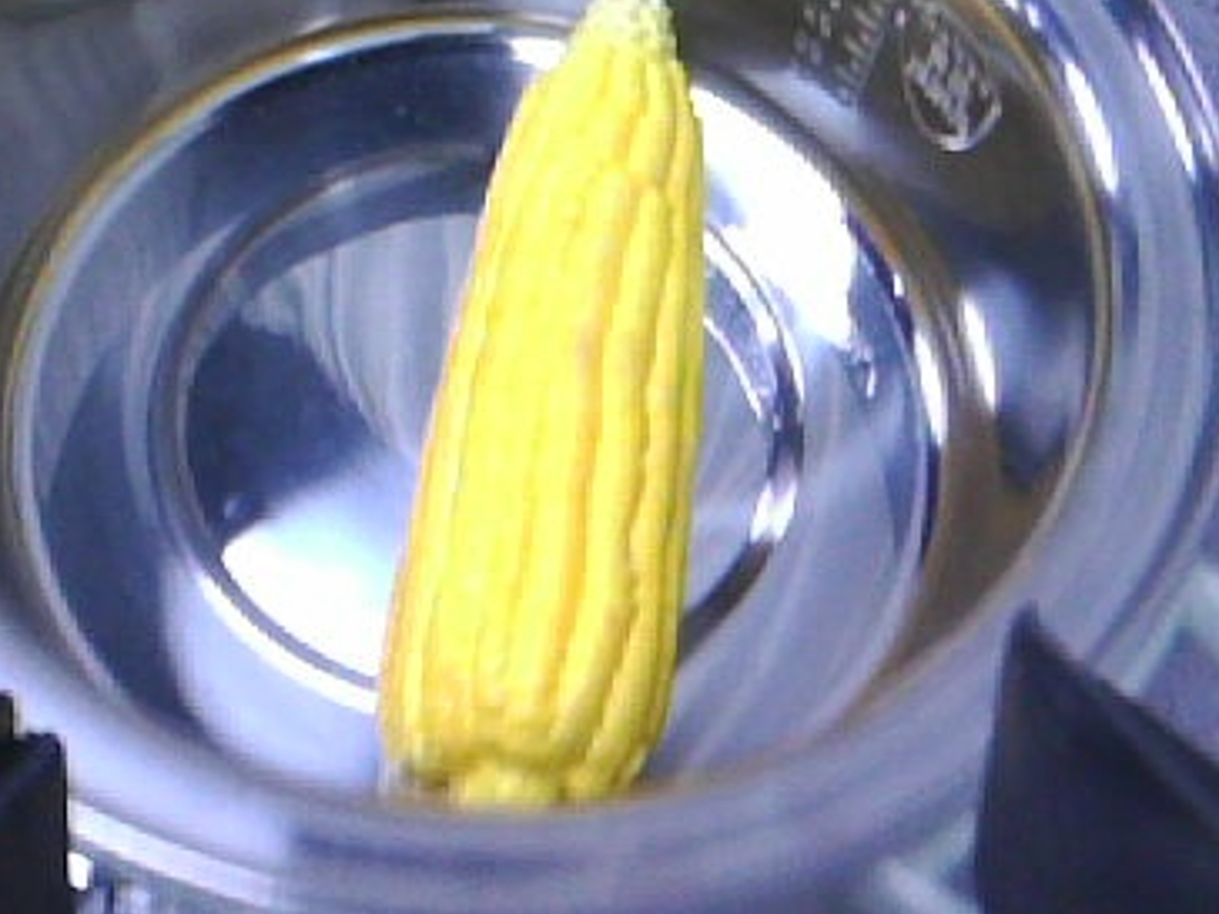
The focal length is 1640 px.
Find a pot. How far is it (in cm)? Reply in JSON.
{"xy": [118, 132], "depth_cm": 33.5}
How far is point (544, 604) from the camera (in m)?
0.27
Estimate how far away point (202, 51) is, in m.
0.34
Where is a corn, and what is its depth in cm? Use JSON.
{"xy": [537, 600], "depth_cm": 26.7}
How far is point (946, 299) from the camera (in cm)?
31.3
